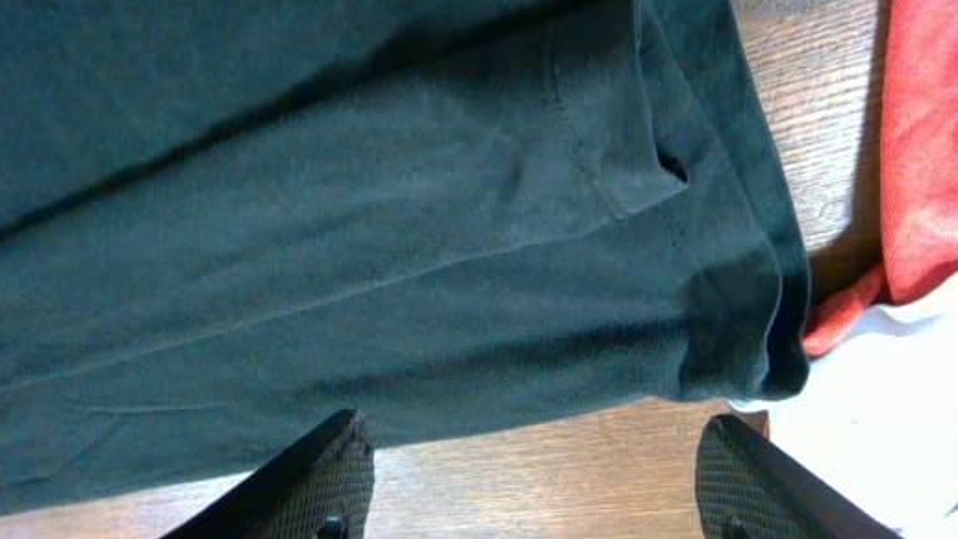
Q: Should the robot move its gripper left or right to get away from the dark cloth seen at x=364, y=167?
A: Right
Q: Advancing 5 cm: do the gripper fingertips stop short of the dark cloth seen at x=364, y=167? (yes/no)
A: Yes
